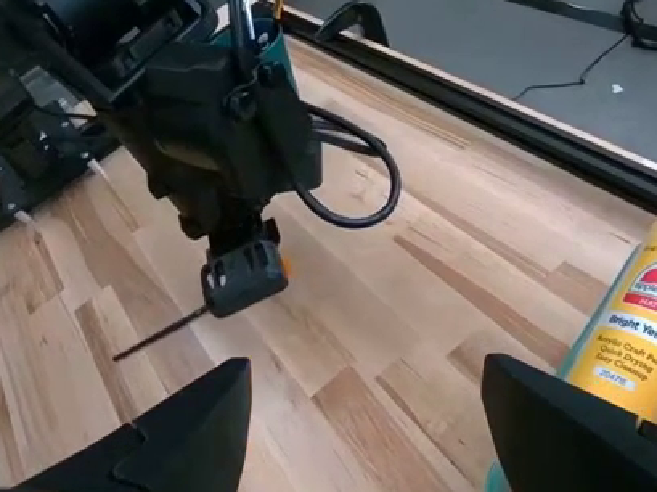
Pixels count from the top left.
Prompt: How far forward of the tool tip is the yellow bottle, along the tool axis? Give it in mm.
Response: Around 129 mm

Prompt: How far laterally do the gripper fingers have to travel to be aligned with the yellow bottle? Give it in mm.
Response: 144 mm to the right

